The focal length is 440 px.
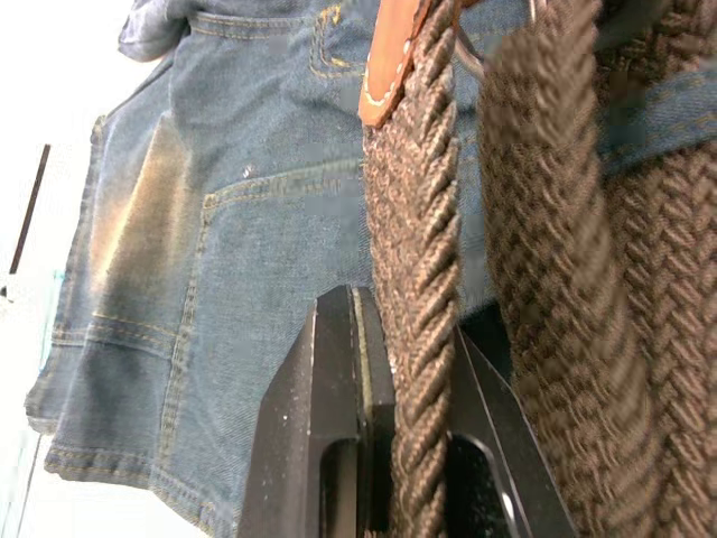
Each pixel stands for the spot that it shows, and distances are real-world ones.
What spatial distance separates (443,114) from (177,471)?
0.230m

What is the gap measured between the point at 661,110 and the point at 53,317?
481 millimetres

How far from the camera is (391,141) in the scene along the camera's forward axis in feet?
0.250

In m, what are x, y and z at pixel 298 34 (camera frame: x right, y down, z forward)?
(-0.028, -0.120, 0.226)

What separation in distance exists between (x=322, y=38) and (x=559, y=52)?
0.158 meters

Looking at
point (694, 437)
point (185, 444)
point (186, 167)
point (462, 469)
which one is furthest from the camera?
point (186, 167)

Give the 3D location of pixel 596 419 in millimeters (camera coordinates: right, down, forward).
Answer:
(45, 28, 80)

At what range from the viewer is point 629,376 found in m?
0.078

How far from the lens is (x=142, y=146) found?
0.325m

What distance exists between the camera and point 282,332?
187 millimetres

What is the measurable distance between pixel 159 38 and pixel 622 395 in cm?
37.9

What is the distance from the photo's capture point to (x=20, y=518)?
1.237 ft

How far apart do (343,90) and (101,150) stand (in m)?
0.304

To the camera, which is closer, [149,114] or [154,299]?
[154,299]

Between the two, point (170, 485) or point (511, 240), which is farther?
point (170, 485)

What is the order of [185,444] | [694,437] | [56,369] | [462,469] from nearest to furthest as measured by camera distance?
[462,469] → [694,437] → [185,444] → [56,369]

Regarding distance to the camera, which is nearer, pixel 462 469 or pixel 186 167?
pixel 462 469

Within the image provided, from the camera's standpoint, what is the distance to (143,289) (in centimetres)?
27.4

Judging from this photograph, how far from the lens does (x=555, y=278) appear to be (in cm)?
8.1

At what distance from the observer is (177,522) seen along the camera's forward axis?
0.747 ft

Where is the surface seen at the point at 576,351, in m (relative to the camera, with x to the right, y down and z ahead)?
(0.041, 0.016, 0.081)

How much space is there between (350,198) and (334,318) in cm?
11.1

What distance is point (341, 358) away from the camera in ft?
0.217
